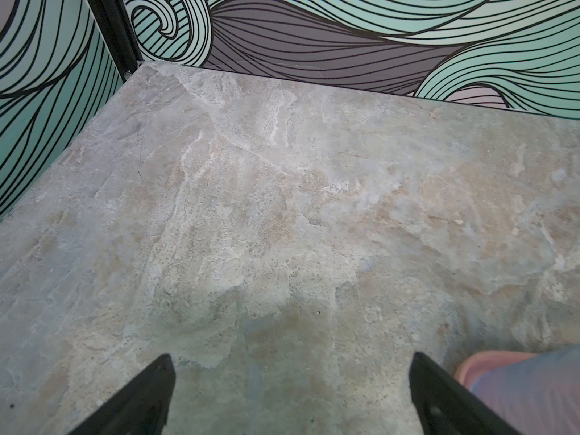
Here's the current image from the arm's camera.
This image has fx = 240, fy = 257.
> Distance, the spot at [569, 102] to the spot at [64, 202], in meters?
Between the spot at [569, 102] and the spot at [64, 202], the distance is 0.678m.
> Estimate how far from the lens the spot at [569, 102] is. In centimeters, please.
Measured from the camera, the spot at [569, 102] is 38.5cm away.
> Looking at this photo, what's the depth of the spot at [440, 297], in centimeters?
Relative to the camera, the spot at [440, 297] sits at a depth of 18.6cm.
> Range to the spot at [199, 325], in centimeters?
The spot at [199, 325] is at a depth of 16.3cm.
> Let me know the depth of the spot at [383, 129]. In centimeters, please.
The spot at [383, 129] sits 30.4cm from the camera.
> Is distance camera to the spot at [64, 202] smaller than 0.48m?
Yes.
